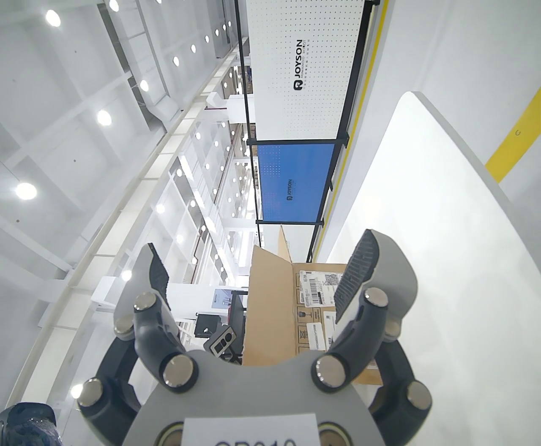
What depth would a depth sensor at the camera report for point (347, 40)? about 165.9 centimetres
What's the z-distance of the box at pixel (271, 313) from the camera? about 37.3 centimetres
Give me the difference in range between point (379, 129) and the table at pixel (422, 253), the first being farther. about 134.5 centimetres
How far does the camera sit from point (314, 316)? about 40.2 centimetres
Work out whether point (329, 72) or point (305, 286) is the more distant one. point (329, 72)
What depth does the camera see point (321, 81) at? about 195.6 centimetres
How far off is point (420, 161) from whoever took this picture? about 24.9 centimetres
